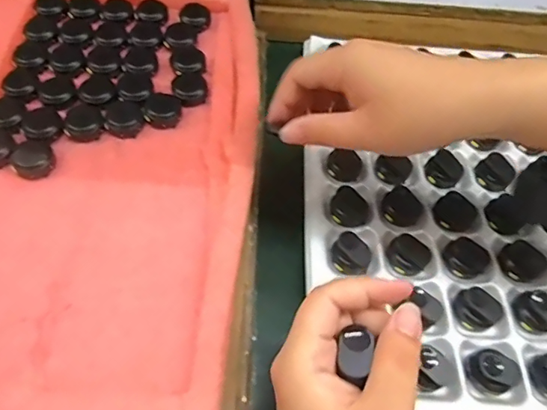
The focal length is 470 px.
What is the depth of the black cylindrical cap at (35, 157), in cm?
34.8
